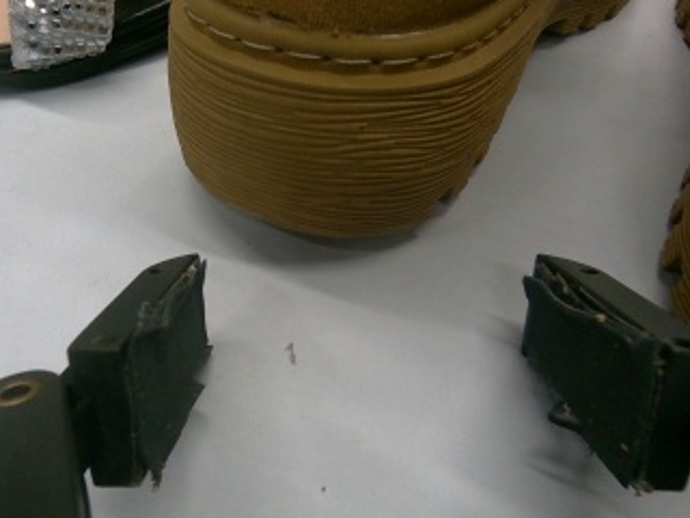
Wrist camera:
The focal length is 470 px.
is the spot at (7, 121) more distant from the lens than the spot at (546, 247)
Write 1 for yes and 0 for no.
1
Work out how far the spot at (425, 426) is from the camera's viewpoint. Reply in plain English.
Approximately 9.8 cm.
The spot at (225, 307) — depth? Reply in plain English.
Roughly 11.3 cm from the viewpoint.
depth of the spot at (645, 253)
Reply in plain English.
Roughly 12.7 cm from the viewpoint.
Which one is deeper in the image, the spot at (587, 65) or the spot at (587, 409)? Reply in plain English.
The spot at (587, 65), I'd say.
Measure how far the spot at (425, 426) and the spot at (7, 121) are from each other. Reply in plain English.
My estimate is 16.5 cm.
